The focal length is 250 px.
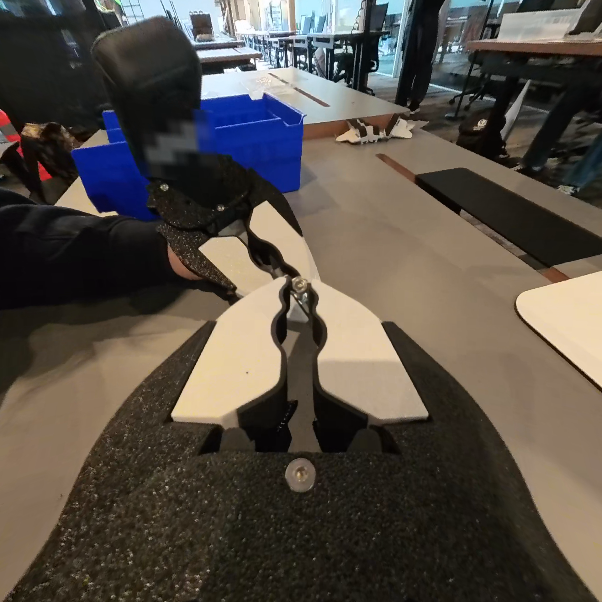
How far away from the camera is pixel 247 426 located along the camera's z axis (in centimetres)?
6.6

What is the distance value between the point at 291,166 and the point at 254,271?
269 mm

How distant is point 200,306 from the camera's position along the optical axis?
249 millimetres

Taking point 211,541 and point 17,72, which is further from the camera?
point 17,72

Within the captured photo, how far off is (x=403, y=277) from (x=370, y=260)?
0.04 meters

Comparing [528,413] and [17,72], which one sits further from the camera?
[17,72]

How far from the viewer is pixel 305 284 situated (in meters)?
0.15

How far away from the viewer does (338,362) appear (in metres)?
0.08

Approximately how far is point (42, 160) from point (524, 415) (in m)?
1.43

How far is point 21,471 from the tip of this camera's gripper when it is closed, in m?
0.21

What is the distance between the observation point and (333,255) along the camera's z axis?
295 mm

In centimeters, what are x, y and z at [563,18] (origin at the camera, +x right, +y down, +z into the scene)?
(129.8, -139.8, 125.0)

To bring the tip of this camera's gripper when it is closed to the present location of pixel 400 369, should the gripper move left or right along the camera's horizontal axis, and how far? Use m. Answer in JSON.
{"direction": "right", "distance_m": 0.029}

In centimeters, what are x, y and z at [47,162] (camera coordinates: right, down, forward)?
(-91.1, -49.7, 90.6)

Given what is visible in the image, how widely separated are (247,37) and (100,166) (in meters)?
6.78

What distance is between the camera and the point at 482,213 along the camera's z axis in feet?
1.11

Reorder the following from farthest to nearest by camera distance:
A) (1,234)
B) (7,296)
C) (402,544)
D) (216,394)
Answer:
1. (7,296)
2. (1,234)
3. (216,394)
4. (402,544)

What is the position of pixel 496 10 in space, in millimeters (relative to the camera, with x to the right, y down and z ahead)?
(2607, -3868, 3363)

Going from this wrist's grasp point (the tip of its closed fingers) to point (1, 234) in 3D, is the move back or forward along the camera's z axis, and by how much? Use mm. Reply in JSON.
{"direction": "forward", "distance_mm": 74}

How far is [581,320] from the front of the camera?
0.21 metres

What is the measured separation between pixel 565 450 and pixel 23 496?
329 millimetres

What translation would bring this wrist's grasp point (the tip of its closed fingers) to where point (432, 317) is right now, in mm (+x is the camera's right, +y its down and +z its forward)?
(118, 25, 84)

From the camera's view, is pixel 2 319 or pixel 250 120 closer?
pixel 2 319

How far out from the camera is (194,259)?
0.18 metres

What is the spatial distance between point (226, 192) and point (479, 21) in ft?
19.66

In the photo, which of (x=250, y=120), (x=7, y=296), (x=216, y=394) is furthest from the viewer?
(x=250, y=120)

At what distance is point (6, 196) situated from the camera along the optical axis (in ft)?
0.80
